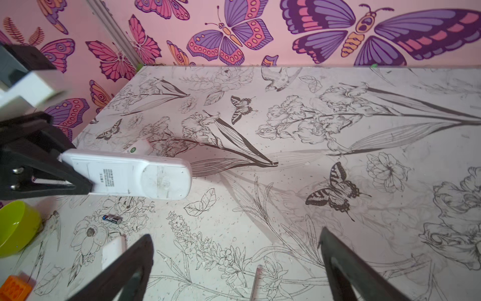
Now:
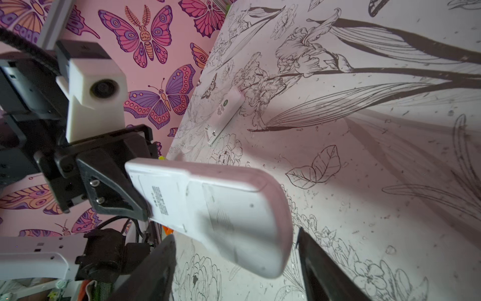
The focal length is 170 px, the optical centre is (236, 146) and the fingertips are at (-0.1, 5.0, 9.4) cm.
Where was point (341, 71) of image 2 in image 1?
[218, 147]
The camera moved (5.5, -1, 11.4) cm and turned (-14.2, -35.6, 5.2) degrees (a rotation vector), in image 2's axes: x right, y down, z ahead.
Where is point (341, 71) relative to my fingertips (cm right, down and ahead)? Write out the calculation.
Match in image 1: (218, 147)
Lens distortion: small, but non-square pixels can throw off triangulation
Depth by eye ~ 20.6 cm
Right of the camera ~ 12.8 cm
Down from the camera ~ -8.6 cm
Offset = (right, down, depth) - fingertips = (12.8, -8.6, 20.6) - (-0.1, 5.0, 9.4) = (12.9, -13.6, 11.2) cm
Between the fingers? no
